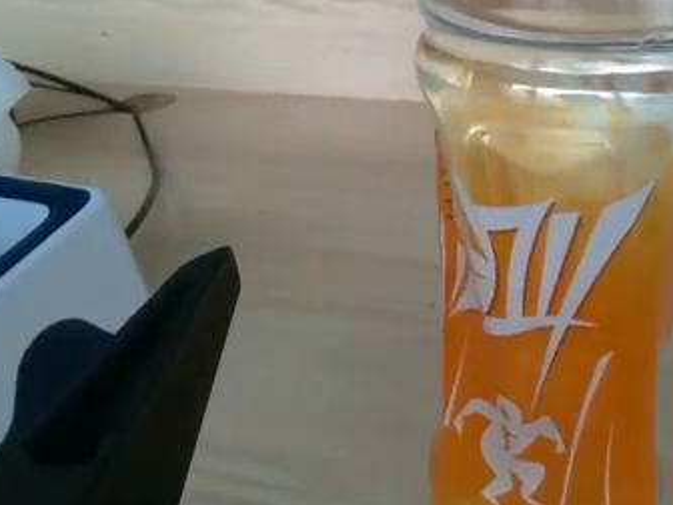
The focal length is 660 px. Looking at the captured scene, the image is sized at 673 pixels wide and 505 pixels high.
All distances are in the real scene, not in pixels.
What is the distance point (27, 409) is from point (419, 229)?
7.93 inches

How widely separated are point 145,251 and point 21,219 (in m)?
0.101

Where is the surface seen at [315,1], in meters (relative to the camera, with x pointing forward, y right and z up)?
(0.520, -0.014, 0.190)

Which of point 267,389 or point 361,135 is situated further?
point 361,135

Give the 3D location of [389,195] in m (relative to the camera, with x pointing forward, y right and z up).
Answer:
(0.399, 0.033, 0.034)

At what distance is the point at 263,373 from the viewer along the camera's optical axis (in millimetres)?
282

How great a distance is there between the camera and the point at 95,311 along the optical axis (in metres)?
0.289

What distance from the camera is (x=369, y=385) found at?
0.267m

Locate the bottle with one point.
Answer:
(571, 333)

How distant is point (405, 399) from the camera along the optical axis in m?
0.258

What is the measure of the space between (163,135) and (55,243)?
0.268 metres

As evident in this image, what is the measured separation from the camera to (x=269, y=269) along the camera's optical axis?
348mm

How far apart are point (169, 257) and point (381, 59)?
24.8cm

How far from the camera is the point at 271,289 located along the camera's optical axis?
332 millimetres

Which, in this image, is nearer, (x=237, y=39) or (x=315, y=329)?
(x=315, y=329)

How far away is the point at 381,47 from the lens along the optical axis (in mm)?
517

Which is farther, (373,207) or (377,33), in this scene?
(377,33)

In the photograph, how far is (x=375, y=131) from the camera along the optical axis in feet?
1.574
